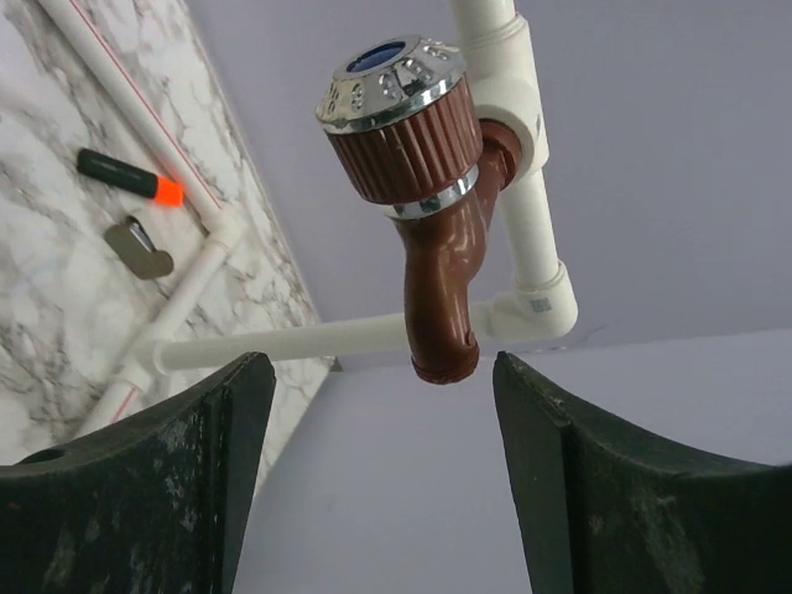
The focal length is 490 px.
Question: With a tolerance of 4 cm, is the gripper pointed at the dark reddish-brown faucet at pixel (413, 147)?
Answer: no

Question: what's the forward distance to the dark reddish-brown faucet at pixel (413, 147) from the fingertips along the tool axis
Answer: 1.9 cm

